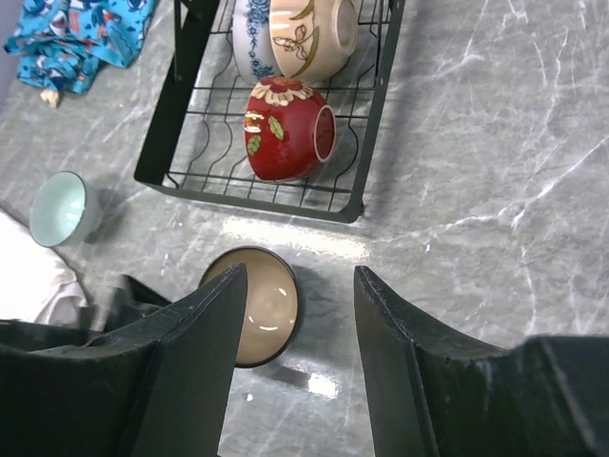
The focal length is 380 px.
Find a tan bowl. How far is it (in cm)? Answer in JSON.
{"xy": [314, 32], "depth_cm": 38.4}
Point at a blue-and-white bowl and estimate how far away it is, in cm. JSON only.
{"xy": [254, 57], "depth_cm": 42.3}
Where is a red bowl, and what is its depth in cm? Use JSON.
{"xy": [290, 123], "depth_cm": 36.0}
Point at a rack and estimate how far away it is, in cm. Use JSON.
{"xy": [193, 159], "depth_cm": 53.6}
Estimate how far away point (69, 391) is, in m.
0.048
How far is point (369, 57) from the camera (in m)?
0.471
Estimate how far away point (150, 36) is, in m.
0.629
